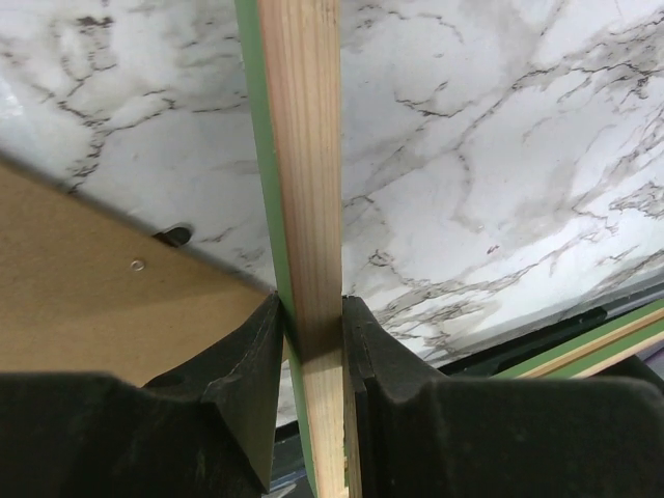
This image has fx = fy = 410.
distance camera the point at 337,371
Use a full sentence.
The point at 337,371 has a depth from the camera of 0.137 m.
distance camera the point at 209,212
Use a full sentence.
The point at 209,212 has a depth from the camera of 0.138 m.
distance camera the point at 136,247
Use a full sentence.
The point at 136,247 has a depth from the camera of 0.131 m.
distance camera the point at 589,311
Use a full sentence.
The point at 589,311 has a depth from the camera of 0.324 m.
distance camera the point at 6,233
Use a full sentence.
The point at 6,233 has a depth from the camera of 0.113 m.
distance camera the point at 364,142
Use a full sentence.
The point at 364,142 has a depth from the camera of 0.143 m.
Say how far the point at 136,247 is from the point at 209,212. Use a full sentence.
Measured point to point, the point at 136,247 and the point at 209,212 are 0.026 m apart.
What is the true 3D distance from the point at 589,311 to the point at 337,371? Use a full sentence.
The distance separating the point at 589,311 and the point at 337,371 is roughly 0.277 m.
